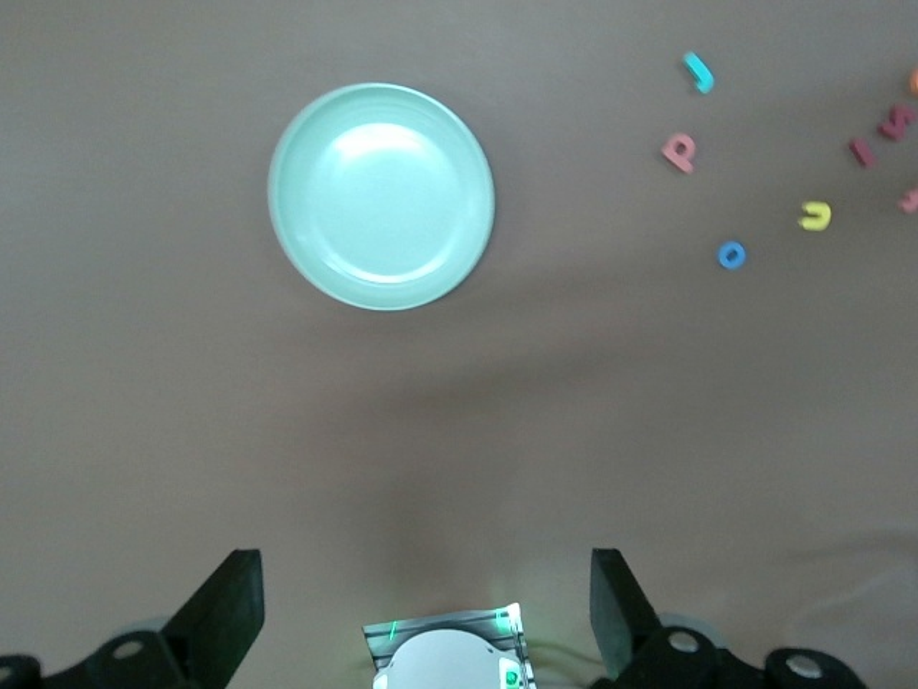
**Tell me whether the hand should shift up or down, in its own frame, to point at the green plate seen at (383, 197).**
Up.

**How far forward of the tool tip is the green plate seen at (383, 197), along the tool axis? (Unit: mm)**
362 mm.

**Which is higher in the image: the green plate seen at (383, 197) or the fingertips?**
The green plate seen at (383, 197).

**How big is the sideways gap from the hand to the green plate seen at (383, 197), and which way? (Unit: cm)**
Left by 6.4 cm.

